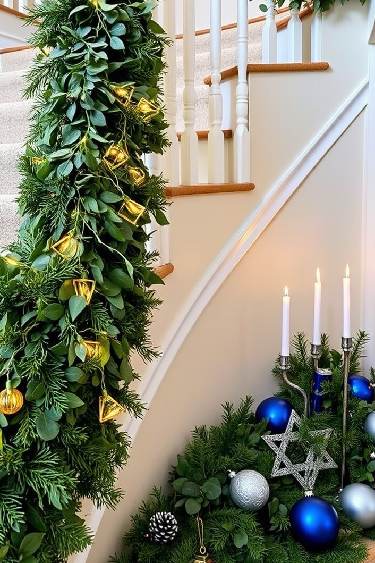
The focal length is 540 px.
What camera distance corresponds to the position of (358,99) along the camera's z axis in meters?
1.92

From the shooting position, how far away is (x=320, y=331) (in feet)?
5.77

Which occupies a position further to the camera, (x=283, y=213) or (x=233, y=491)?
(x=283, y=213)

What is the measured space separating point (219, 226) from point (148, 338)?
558 millimetres

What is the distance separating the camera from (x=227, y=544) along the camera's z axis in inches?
51.9

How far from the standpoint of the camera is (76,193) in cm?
91

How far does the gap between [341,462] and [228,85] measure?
3.85ft

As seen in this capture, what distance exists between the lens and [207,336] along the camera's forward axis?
1.57 metres

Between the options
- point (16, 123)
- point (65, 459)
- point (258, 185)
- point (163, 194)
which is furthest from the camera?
point (16, 123)

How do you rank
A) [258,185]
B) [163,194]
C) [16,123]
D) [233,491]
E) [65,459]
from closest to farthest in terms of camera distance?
[65,459]
[163,194]
[233,491]
[258,185]
[16,123]

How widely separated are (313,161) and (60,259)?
1.22m

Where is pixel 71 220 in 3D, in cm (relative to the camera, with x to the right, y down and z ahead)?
(-19, -10, 90)

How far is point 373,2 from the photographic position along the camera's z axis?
5.73 feet

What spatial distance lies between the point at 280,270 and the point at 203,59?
874 mm

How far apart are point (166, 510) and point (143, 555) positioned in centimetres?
13

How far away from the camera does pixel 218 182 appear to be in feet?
5.16

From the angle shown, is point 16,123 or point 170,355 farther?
point 16,123

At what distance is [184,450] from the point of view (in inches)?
59.3

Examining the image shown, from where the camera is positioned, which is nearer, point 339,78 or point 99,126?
point 99,126

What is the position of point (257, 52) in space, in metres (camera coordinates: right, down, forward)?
(0.26, -0.84, 1.99)

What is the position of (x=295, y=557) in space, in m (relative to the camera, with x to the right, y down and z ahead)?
(0.27, 0.68, 1.35)

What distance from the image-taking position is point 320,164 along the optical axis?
1.88 meters

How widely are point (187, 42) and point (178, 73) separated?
0.60m
